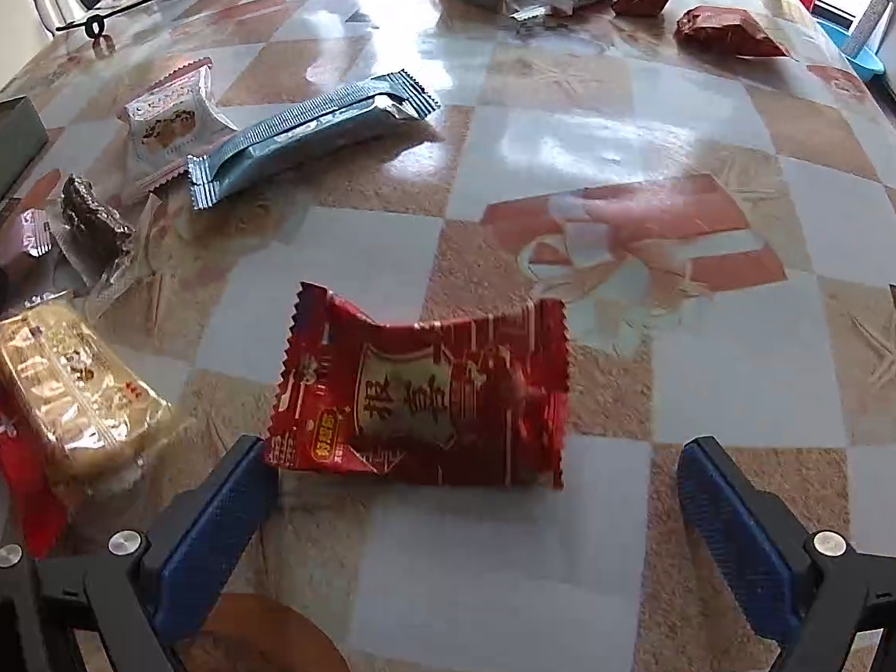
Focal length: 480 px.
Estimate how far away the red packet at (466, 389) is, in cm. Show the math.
Real size ≈ 6.5 cm
Endpoints: (280, 378), (569, 396)
Size in the image = √((569 - 280)² + (396 - 378)²) = 290 px
Depth = focal length · real size / size in the image = 480 · 6.5 / 290 = 10.8 cm
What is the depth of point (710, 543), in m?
0.088
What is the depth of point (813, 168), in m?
0.169
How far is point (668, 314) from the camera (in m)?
0.132
